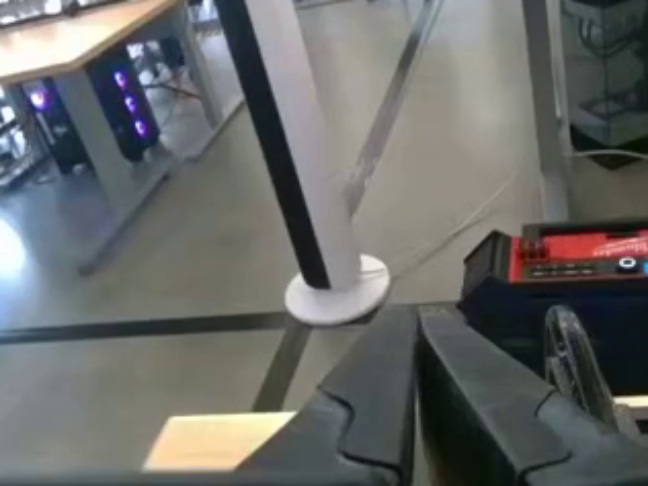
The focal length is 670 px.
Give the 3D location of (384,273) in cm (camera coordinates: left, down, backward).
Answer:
(-16.1, 7.9, -175.2)

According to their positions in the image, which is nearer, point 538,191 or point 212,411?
point 212,411

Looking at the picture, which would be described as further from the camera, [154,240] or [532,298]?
[154,240]

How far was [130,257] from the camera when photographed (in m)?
2.25

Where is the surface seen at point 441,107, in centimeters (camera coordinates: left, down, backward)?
(-47.9, -54.8, -265.2)

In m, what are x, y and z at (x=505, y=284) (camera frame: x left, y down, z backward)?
(-0.287, 0.064, -1.041)

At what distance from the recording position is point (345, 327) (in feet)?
5.38

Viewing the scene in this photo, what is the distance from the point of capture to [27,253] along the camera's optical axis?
2464 millimetres

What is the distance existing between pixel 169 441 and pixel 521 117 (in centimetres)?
228.7

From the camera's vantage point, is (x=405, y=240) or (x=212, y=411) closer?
(x=212, y=411)

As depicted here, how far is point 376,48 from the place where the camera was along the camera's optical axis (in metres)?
3.51

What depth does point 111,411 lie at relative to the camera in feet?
5.29

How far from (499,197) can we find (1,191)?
2.29 meters

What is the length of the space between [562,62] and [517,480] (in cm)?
216.0

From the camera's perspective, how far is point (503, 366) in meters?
0.08

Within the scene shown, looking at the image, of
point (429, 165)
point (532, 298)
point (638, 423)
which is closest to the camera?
point (638, 423)

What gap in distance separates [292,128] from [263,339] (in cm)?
54.4

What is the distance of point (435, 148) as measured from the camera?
2.37 meters

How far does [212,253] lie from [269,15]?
0.94m

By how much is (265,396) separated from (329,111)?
171.4 cm

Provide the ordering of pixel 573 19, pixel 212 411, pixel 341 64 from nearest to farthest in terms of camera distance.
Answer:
pixel 212 411, pixel 573 19, pixel 341 64

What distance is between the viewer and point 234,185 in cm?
251.4

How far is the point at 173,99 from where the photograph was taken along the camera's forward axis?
342.2 cm
